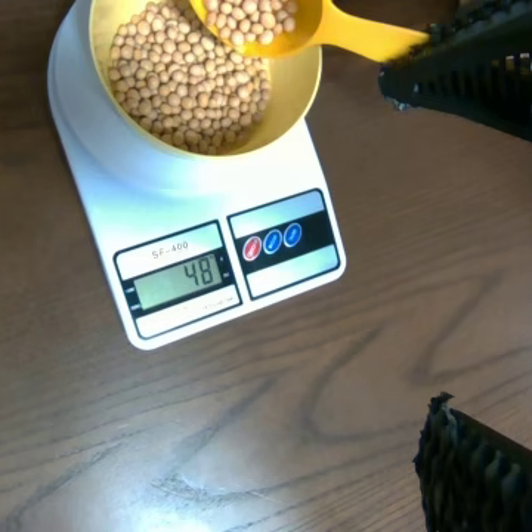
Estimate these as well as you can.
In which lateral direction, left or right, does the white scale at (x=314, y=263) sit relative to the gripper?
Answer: The answer is right.
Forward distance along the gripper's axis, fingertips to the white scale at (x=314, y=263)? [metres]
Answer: Approximately 0.211 m.
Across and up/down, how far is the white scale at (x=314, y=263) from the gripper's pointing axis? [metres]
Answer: It's 0.075 m right and 0.064 m down.
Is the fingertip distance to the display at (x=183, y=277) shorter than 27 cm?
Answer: yes
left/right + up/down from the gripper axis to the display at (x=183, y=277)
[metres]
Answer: It's 0.009 m left and 0.062 m down.
